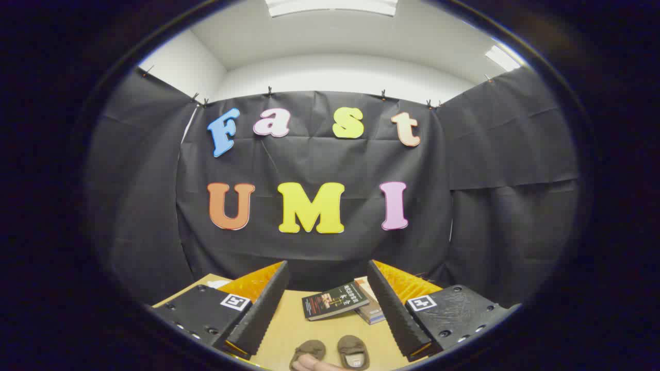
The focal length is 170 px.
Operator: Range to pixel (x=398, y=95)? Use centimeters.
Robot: 107.8 cm
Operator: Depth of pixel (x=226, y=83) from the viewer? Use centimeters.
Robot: 111.6 cm
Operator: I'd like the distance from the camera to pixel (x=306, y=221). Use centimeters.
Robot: 87.1 cm
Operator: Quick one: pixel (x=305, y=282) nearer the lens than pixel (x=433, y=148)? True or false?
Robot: true
